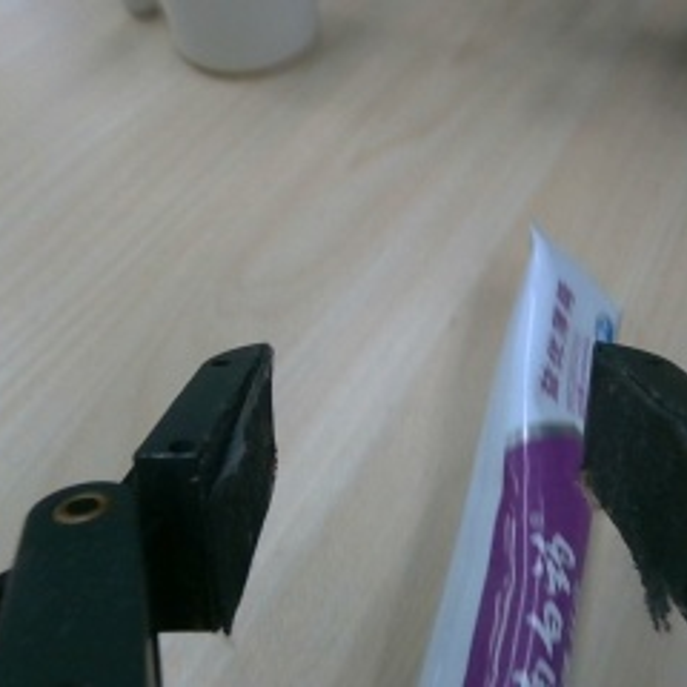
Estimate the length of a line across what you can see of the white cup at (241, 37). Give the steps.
Real size ≈ 6.3 cm
Edge pixels: (173, 37), (313, 37)
Apparent size = 313 − 173 = 140 px
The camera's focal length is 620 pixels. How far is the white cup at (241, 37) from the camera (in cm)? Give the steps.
Distance = focal length × real size ÷ apparent size = 620 × 6.3 ÷ 140 = 27.9 cm
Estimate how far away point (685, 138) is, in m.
0.26
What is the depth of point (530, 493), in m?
0.14
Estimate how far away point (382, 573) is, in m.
0.16
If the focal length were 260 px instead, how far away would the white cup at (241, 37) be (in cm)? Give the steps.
Distance = focal length × real size ÷ apparent size = 260 × 6.3 ÷ 140 = 11.7 cm
